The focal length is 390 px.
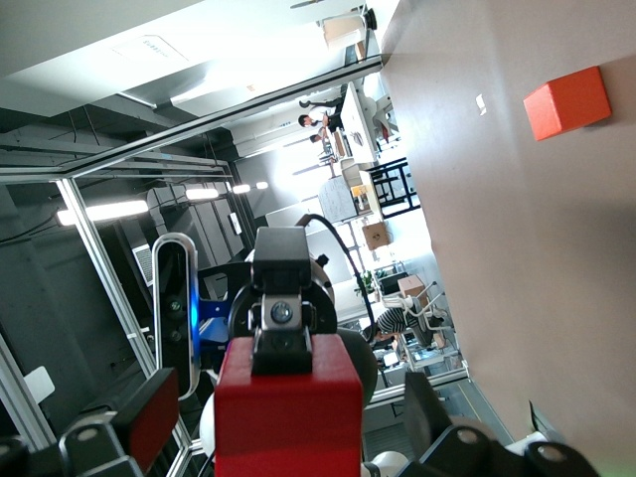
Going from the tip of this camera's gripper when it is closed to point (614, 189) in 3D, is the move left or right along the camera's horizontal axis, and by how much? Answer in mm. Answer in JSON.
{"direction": "right", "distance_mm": 307}

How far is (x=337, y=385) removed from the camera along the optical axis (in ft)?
0.395

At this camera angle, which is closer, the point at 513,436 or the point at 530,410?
the point at 530,410

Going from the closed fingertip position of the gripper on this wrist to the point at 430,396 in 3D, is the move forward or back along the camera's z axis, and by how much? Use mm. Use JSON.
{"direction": "back", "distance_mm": 37}

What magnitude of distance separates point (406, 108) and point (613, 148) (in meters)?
0.815

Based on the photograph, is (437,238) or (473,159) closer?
(473,159)

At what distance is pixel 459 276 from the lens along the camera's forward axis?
1.117 m

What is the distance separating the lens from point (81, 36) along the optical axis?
2294 mm

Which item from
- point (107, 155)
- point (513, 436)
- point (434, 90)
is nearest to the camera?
point (434, 90)

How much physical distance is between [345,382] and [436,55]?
78.7cm

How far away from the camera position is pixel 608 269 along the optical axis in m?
0.431

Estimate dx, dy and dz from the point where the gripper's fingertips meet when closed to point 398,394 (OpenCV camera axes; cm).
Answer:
(30.8, 52.5, 129.3)

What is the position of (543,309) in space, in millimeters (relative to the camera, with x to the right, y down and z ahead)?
(367, 114, 629)

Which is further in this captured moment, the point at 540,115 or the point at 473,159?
the point at 473,159

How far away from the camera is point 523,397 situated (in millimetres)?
869

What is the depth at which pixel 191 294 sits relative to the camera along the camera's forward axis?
0.808 ft

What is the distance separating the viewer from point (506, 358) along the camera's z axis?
0.915 meters

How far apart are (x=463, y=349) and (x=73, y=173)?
1545mm

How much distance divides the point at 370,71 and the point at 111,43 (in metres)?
1.997

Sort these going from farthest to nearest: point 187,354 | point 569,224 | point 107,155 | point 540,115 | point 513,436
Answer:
point 107,155 > point 513,436 > point 569,224 > point 540,115 > point 187,354

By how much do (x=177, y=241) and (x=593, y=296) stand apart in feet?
1.628

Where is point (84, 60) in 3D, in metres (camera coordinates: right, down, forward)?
(-1.543, -1.179, 2.493)

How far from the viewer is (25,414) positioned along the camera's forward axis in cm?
95.6

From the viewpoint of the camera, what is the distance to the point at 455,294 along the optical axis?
123.4 centimetres

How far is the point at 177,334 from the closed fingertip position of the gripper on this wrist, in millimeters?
115

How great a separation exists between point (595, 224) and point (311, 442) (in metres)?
0.449

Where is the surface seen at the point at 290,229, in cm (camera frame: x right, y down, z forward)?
(-1.5, -0.6, 19.3)
